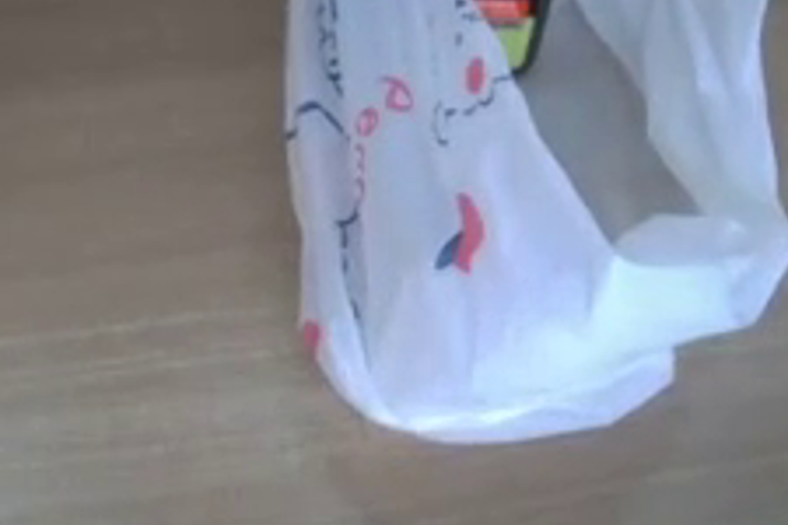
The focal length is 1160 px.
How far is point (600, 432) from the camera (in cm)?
44.5
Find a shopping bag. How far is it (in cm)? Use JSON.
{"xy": [530, 281], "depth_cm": 34.5}
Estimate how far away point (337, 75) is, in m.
0.450
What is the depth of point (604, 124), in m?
0.519
